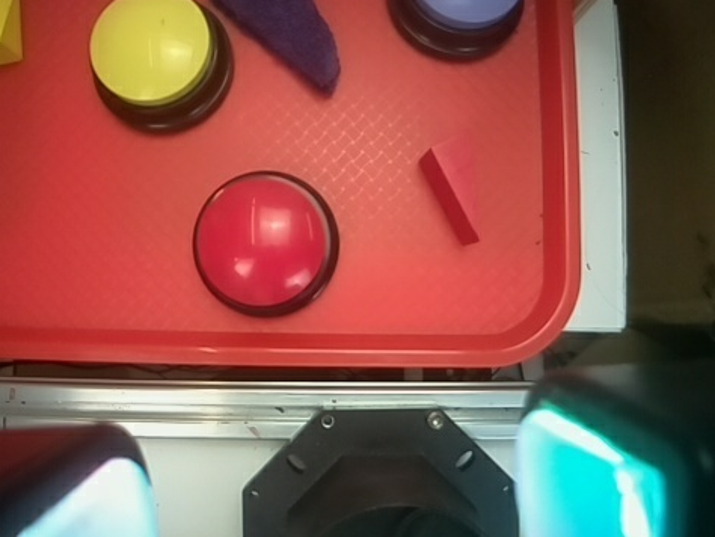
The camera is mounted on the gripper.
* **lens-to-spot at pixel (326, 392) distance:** 11 inches
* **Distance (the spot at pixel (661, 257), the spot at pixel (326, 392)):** 9 inches
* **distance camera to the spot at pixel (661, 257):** 13 inches
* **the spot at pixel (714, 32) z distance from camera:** 12 inches
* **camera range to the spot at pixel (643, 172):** 13 inches
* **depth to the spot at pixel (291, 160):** 12 inches
